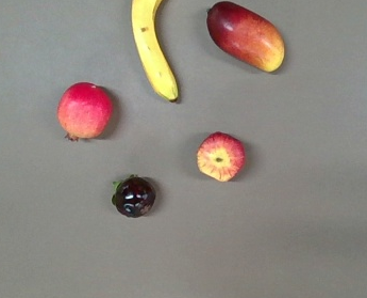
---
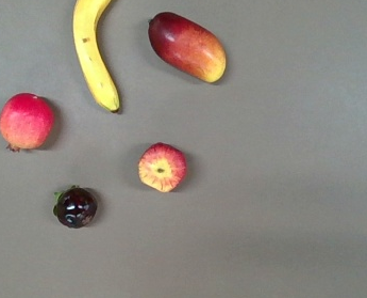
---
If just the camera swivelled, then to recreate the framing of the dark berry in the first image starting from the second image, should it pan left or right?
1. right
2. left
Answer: 2
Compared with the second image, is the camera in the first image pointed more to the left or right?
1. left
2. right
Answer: 1
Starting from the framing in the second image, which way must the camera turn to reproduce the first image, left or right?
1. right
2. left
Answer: 2
